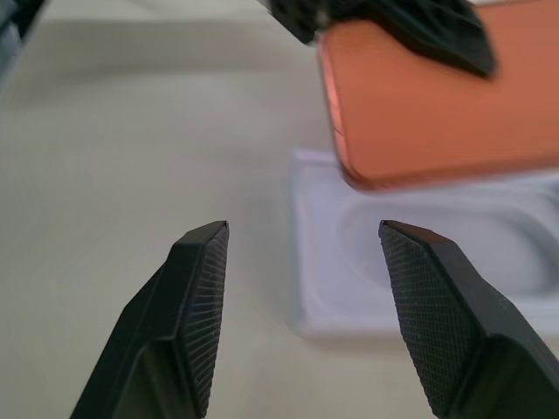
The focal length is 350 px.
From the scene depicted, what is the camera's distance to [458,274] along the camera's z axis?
0.216ft

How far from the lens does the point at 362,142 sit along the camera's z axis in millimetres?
125

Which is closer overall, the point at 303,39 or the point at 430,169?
the point at 430,169

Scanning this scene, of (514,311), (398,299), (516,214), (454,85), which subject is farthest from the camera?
(516,214)

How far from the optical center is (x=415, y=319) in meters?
0.08

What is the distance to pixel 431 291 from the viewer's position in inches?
2.78

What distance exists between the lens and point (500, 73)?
0.13m

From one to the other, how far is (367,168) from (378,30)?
2.51 inches

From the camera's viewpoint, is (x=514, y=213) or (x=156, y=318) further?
(x=514, y=213)

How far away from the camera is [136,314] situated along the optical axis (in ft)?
0.20

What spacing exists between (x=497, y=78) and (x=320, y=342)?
125mm

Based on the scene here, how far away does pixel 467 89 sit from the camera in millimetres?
130

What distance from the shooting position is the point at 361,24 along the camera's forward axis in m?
0.14

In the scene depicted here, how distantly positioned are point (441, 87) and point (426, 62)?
0.01 metres

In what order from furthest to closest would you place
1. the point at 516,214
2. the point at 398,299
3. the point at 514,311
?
the point at 516,214 > the point at 398,299 > the point at 514,311

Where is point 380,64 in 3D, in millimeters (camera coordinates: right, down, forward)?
(42, -58, 136)

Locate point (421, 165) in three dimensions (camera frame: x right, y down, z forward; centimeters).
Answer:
(5.1, -1.5, 11.9)

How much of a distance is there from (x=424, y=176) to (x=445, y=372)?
0.234 ft

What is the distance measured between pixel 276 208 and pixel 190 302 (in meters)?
0.12

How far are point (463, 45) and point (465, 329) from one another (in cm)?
11.7

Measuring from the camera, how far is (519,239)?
19.2 cm

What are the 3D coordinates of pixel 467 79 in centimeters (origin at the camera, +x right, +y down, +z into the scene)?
(7.4, -5.0, 13.1)
